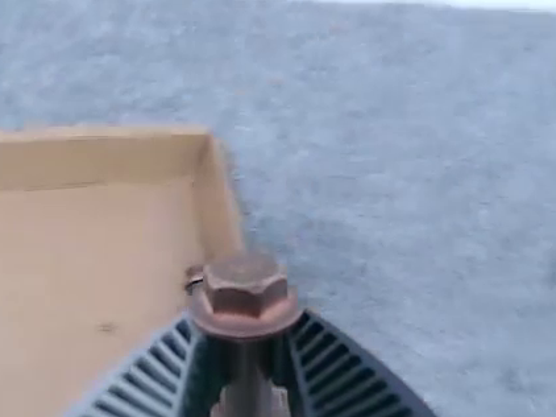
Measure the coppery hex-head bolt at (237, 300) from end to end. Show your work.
True size ≈ 1.9 cm
Edge pixels: (191, 316), (288, 284)
Apparent size = √((288 − 191)² + (316 − 284)²) = 102 px
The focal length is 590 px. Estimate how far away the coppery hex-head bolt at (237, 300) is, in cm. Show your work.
Distance = focal length × true size ÷ apparent size = 590 × 1.9 ÷ 102 = 11.0 cm
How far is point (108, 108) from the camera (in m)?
0.313
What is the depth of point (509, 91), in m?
0.405
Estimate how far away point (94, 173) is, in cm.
28.1
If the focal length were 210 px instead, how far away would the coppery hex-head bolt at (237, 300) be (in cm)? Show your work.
Distance = focal length × true size ÷ apparent size = 210 × 1.9 ÷ 102 = 3.9 cm
